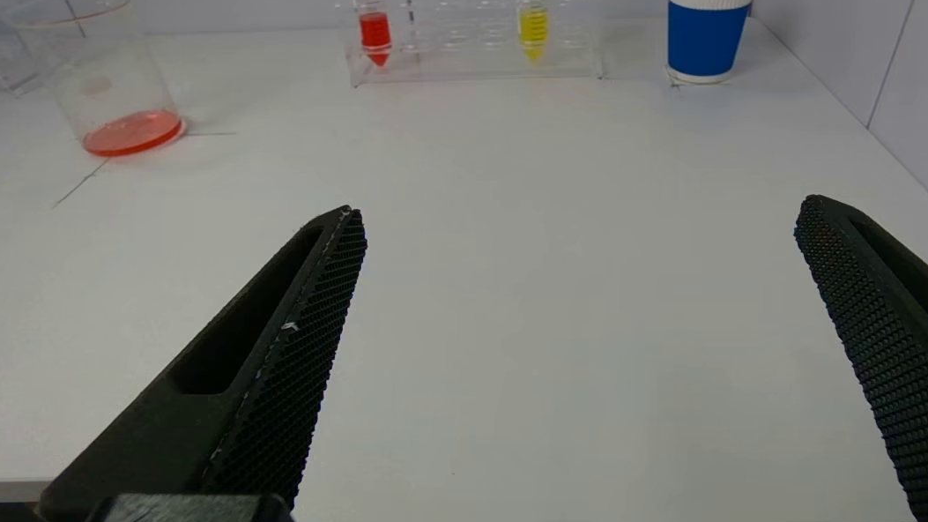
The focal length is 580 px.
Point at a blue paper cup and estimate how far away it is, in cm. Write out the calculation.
Pixel: (698, 53)
Endpoints: (668, 21), (744, 21)
Apparent size = 744 - 668 = 76 px
Actual size: about 6.3 cm
Distance = focal length * actual size / apparent size = 580 * 6.3 / 76 = 48.1 cm
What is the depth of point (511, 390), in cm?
26.3
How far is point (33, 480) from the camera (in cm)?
23.3
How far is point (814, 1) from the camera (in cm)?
52.2
